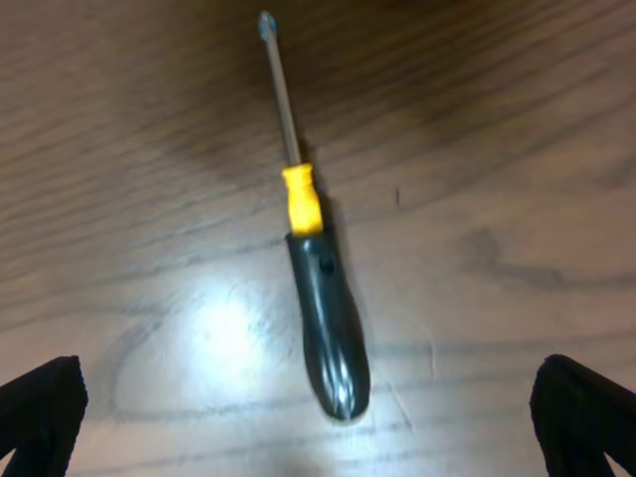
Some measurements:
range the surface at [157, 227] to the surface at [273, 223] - 5 centimetres
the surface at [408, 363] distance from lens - 18 centimetres
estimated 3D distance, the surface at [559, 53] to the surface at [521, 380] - 12 centimetres
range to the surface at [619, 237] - 16 centimetres
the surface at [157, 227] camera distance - 16 centimetres
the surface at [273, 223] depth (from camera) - 16 centimetres
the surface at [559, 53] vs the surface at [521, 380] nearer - The surface at [559, 53]
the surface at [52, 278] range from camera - 17 centimetres
